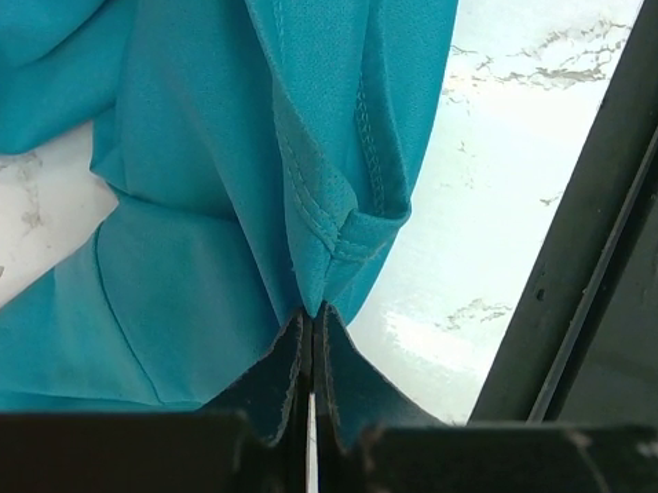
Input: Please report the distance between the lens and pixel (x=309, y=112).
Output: 14.8 cm
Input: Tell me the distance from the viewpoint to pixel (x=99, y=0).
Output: 18.2 cm
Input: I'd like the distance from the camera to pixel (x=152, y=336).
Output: 20.2 cm
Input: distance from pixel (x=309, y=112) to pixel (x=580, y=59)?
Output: 13.5 cm
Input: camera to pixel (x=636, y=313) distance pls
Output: 22.8 cm
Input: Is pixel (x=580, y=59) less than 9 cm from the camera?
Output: no
